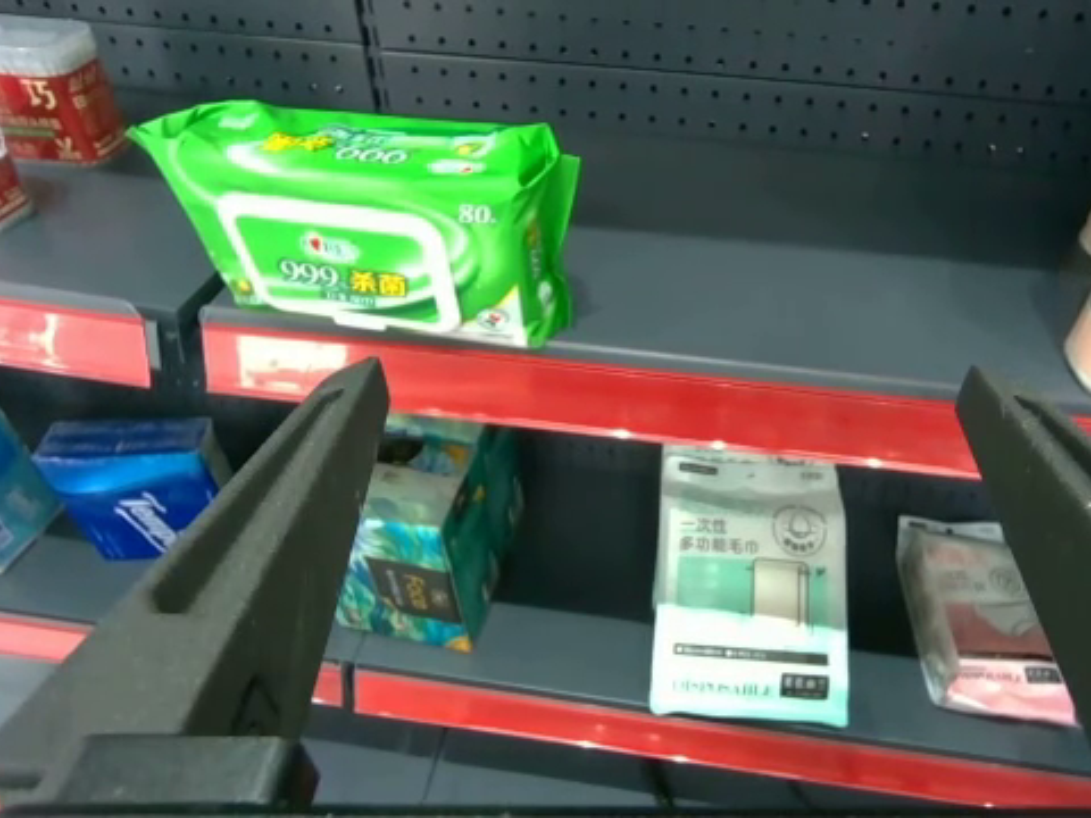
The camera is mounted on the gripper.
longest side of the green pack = 6.8 inches.
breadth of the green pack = 4.0 inches.
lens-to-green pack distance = 12.6 inches.
